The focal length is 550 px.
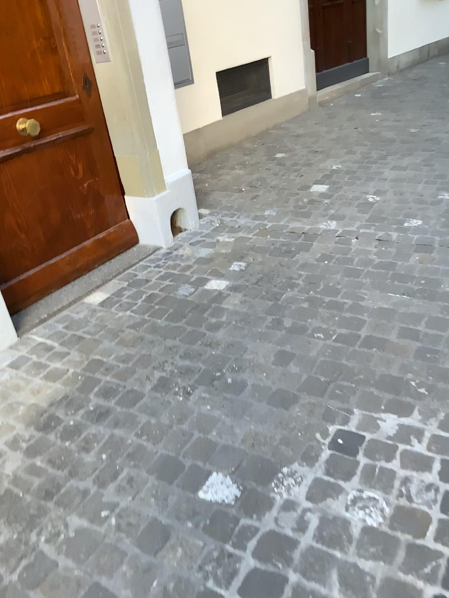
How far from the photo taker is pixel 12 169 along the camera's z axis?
8.37 ft

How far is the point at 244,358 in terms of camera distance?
85.2 inches

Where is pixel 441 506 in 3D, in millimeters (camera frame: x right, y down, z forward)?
(571, 547, 1451)

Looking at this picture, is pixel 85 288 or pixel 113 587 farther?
pixel 85 288

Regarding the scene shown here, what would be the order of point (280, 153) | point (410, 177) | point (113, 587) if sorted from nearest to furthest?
point (113, 587)
point (410, 177)
point (280, 153)

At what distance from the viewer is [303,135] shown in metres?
4.78

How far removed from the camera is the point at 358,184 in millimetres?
3676

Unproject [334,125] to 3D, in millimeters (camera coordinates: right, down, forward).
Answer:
(991, -1564, 4961)

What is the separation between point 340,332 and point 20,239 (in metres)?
1.55

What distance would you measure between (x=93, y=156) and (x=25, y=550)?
2.03 m

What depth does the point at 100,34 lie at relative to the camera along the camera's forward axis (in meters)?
2.69

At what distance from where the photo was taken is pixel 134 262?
3060 mm

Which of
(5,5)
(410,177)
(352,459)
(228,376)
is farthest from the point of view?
(410,177)

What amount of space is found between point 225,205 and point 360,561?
2.65 m

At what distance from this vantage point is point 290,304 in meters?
2.47

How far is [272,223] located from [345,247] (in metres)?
0.55

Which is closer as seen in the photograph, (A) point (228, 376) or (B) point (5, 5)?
(A) point (228, 376)

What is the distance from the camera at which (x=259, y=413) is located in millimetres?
1879

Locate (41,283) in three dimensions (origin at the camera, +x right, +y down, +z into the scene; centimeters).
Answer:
(-91, -8, 276)

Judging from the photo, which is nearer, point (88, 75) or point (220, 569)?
point (220, 569)

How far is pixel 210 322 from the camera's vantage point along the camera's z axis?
95.5 inches

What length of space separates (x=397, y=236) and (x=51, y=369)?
185cm

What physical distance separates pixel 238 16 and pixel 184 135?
3.57 feet
